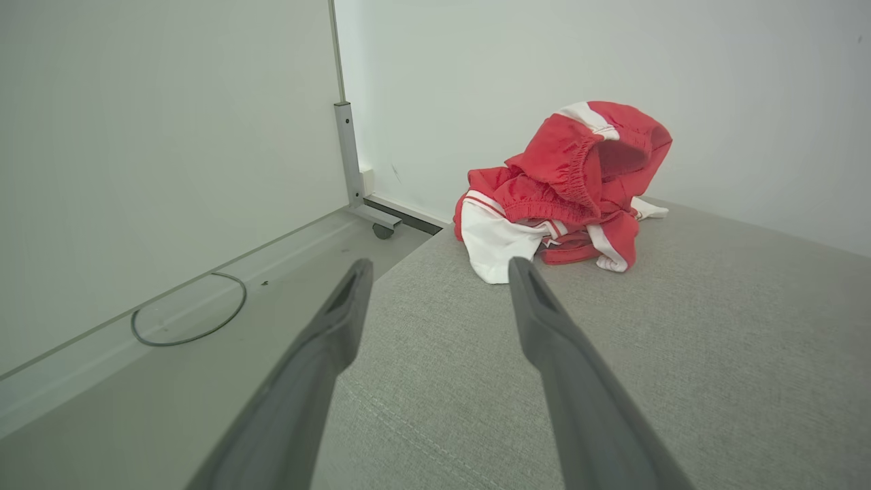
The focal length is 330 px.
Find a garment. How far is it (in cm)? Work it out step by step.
Location: (552, 199)
Edge pixels: (459, 200), (649, 182)
Size in the image = sqrt((649 - 459)^2 + (200 - 182)^2) = 191 px
Real size ≈ 18.7 cm
Distance from the camera = focal length * real size / size in the image = 330 * 18.7 / 191 = 32.3 cm
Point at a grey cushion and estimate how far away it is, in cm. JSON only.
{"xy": [727, 329], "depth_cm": 26.2}
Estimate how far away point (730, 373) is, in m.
0.232
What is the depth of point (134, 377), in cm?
60.7
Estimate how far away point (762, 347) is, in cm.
24.7
